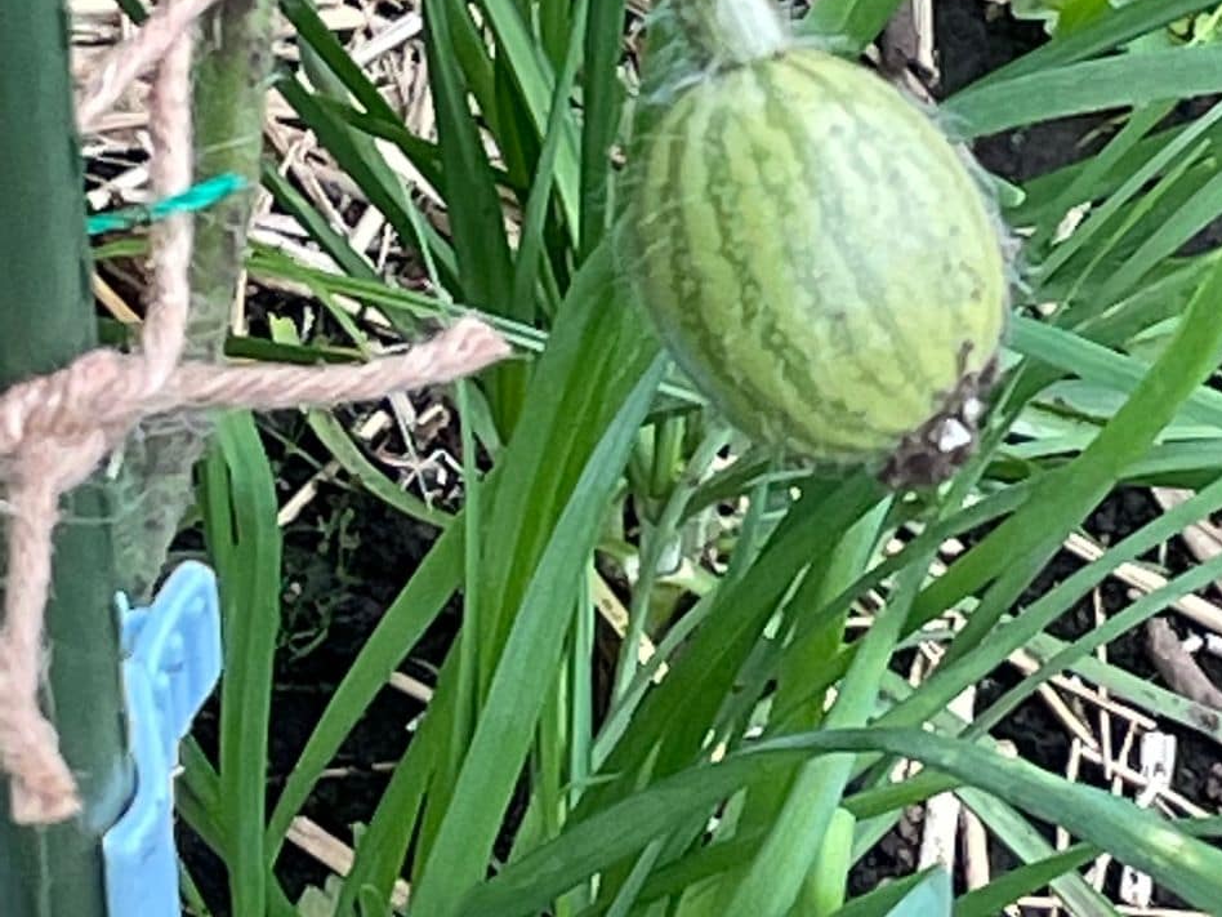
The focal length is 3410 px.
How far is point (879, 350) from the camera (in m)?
0.314
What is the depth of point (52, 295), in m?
0.272
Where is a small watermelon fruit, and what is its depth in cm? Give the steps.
Position in the image: (821, 262)
Edge pixels: (707, 76), (949, 473)
Size in the image = sqrt((949 - 707)^2 + (473 - 76)^2) = 465 px
Physical size: about 4.3 cm
Depth = focal length * physical size / size in the image = 3410 * 4.3 / 465 = 31.5 cm
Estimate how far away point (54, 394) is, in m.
0.269
